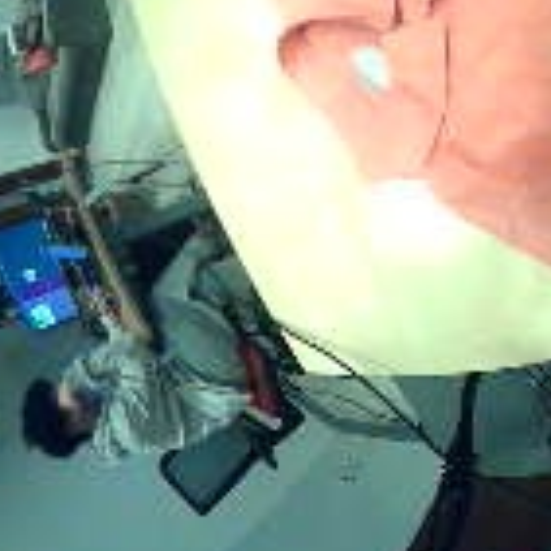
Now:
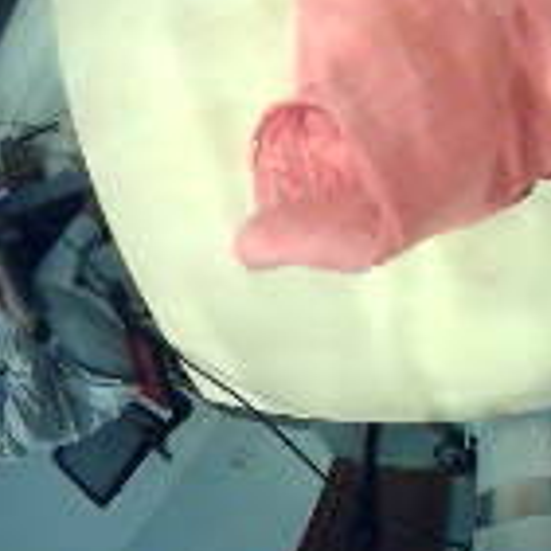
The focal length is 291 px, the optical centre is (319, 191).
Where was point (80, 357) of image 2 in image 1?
[193, 364]
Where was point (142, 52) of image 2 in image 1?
[225, 56]
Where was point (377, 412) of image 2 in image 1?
[472, 357]
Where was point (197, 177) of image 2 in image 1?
[280, 138]
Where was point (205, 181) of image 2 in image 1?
[286, 140]
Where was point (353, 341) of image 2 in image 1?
[434, 266]
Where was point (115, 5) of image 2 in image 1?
[197, 29]
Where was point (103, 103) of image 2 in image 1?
[201, 104]
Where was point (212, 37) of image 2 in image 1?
[273, 26]
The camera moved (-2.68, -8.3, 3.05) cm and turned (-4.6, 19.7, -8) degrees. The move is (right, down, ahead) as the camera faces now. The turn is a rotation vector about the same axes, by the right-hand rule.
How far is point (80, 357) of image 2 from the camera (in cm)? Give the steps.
Match in image 1: (193, 364)
Lens distortion: too large to triangulate
Depth ≈ 71.0 cm
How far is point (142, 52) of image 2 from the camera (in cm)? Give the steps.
Match in image 1: (225, 56)
Lens distortion: too large to triangulate
Depth ≈ 23.1 cm
